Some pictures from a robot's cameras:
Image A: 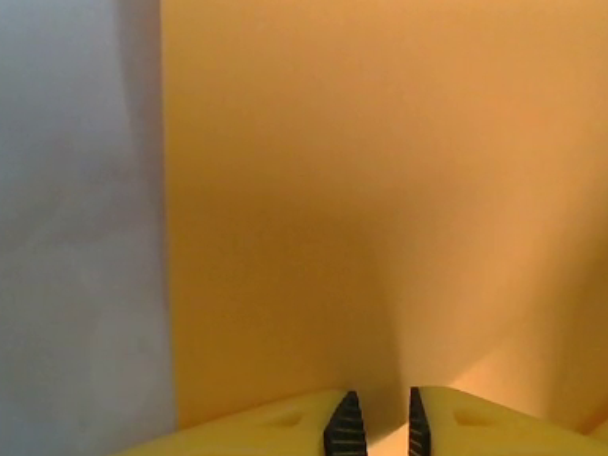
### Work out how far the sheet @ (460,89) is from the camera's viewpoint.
Looks like 0.085 meters.

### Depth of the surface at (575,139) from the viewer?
Depth: 0.097 meters.

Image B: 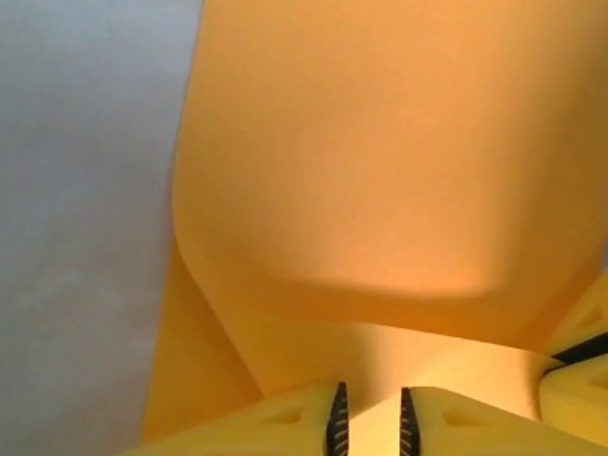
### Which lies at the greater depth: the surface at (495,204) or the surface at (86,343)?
The surface at (495,204) sits farther back.

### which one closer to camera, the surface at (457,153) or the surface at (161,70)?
The surface at (161,70) is closer to the camera.

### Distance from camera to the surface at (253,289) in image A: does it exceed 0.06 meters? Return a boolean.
True

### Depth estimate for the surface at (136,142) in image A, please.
0.071 meters from the camera.

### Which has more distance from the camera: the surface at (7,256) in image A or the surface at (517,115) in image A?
My answer is the surface at (517,115) in image A.

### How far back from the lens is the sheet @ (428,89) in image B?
The depth is 0.100 meters.

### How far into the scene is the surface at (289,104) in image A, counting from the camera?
That's 0.076 meters.

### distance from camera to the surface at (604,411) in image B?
Close to 0.099 meters.

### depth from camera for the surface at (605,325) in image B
The surface at (605,325) in image B sits about 0.114 meters away.

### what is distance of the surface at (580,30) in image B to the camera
Depth: 0.115 meters.

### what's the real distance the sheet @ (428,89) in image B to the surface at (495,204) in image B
Best guess: 0.028 meters.

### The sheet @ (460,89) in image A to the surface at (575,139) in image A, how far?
I get 0.026 meters.

